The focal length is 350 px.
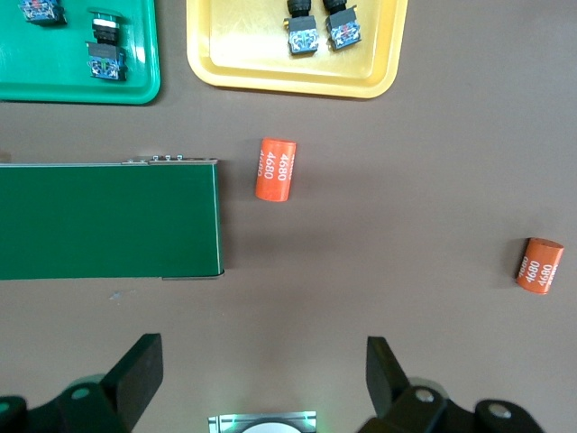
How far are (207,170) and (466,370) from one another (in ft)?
1.901

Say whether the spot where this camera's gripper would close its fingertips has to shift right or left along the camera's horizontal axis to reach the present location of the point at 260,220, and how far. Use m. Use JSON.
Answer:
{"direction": "left", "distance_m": 0.035}

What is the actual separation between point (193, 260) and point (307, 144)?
0.735 ft

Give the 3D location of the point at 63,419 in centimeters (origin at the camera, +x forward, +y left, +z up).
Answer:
(9.5, 6.3, -5.6)

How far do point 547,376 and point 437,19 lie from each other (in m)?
0.658

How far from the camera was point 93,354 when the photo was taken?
0.578 m

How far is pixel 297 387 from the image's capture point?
2.045 ft

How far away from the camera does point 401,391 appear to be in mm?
111

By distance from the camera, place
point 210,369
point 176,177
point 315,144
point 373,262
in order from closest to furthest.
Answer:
point 176,177, point 315,144, point 373,262, point 210,369

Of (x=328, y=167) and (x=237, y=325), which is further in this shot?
(x=237, y=325)

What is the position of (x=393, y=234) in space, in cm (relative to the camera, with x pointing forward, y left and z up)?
(54.4, -16.0, -2.6)

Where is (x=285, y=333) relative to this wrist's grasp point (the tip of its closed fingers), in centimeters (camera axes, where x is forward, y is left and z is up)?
(42.3, -0.1, -13.4)

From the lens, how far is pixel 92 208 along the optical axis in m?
0.433

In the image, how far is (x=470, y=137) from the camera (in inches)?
19.87

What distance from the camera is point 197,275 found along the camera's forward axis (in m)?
0.470

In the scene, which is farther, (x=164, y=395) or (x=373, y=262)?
(x=164, y=395)

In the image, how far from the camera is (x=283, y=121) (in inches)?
19.03

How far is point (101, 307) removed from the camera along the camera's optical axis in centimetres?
55.2

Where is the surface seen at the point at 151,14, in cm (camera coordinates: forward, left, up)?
(41.9, 17.0, 24.6)

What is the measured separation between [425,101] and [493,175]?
15.9cm

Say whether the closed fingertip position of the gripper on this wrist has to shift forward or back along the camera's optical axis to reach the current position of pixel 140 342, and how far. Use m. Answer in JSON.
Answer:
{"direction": "back", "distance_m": 0.025}

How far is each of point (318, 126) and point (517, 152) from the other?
0.301m

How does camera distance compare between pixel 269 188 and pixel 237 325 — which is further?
pixel 237 325

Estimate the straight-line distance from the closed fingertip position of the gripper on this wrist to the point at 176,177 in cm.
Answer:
31.5

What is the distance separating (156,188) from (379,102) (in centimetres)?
31.9

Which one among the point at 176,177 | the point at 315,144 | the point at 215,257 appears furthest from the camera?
the point at 315,144

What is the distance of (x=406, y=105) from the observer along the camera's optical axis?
1.595ft
